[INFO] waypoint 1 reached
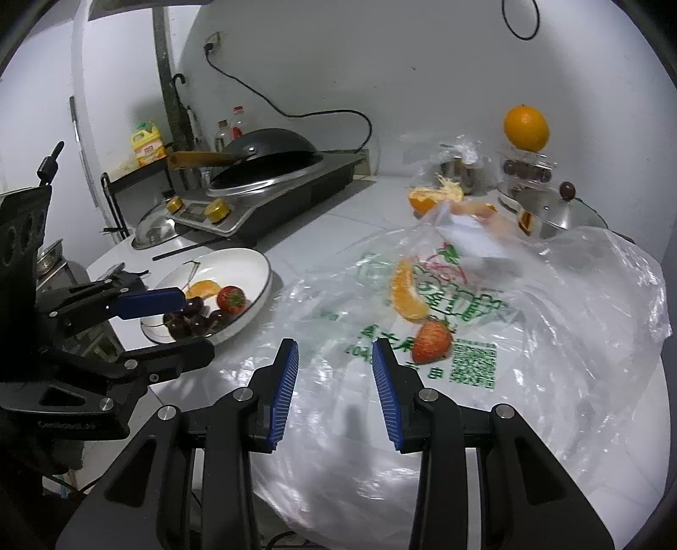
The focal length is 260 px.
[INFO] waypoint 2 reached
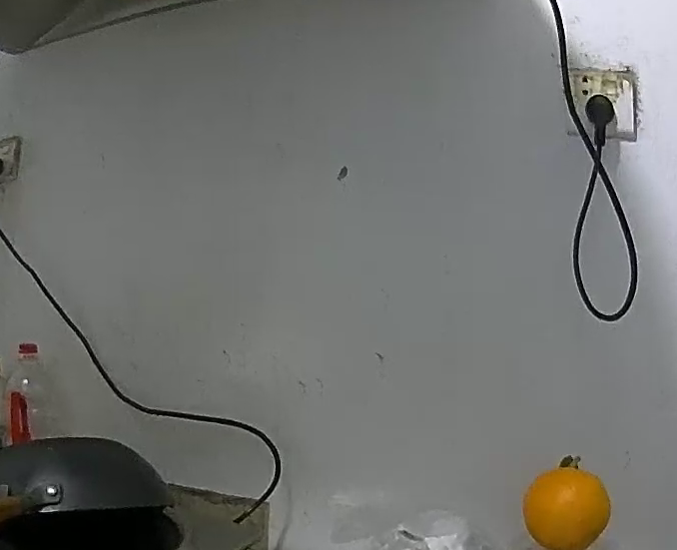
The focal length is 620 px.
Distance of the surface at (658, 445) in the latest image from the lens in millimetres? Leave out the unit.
655

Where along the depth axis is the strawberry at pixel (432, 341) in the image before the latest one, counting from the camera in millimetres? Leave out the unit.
196

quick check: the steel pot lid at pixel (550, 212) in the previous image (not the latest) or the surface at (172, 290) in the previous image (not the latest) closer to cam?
surface at (172, 290) in the previous image (not the latest)

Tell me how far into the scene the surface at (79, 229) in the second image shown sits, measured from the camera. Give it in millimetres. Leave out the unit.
966

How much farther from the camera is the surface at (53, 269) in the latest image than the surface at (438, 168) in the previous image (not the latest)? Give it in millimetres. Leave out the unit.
486

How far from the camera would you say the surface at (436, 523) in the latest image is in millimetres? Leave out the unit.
646

